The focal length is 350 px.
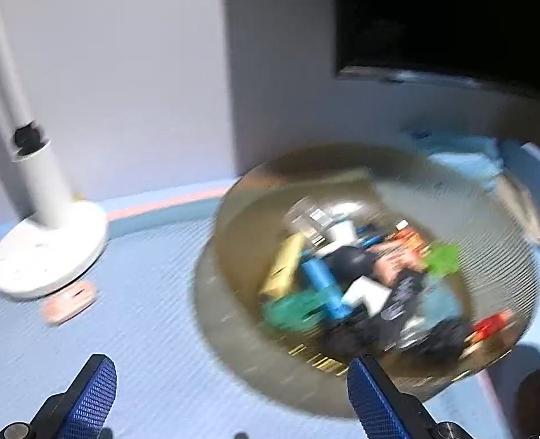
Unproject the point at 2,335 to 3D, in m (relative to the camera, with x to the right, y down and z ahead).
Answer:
(-0.261, 0.108, 0.258)

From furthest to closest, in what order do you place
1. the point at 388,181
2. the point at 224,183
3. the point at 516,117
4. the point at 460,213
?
the point at 516,117
the point at 224,183
the point at 388,181
the point at 460,213

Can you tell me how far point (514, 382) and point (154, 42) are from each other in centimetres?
48.2

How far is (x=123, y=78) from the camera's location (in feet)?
1.181

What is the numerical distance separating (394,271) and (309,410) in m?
0.139

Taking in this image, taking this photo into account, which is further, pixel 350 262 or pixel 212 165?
pixel 212 165

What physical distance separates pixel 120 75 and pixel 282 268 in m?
0.284

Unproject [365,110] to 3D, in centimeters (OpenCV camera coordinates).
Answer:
(13.3, -15.2, 46.0)

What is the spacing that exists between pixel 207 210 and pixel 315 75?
21.6 centimetres

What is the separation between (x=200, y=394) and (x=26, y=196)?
1.245 feet

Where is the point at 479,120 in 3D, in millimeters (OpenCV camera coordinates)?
(357, -177, 508)

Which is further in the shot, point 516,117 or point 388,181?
point 516,117

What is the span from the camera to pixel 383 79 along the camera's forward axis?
31.7 cm

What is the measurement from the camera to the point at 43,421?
0.061 meters

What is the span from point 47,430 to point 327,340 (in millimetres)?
197

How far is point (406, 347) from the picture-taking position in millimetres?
234

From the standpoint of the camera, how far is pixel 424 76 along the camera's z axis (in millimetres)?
320

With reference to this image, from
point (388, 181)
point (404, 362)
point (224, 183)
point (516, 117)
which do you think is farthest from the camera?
point (516, 117)

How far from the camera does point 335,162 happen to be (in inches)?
14.74

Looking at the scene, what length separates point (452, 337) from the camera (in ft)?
0.702

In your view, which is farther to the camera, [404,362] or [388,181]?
[388,181]

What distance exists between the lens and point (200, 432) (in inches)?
8.05

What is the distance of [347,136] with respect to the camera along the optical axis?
1.576ft
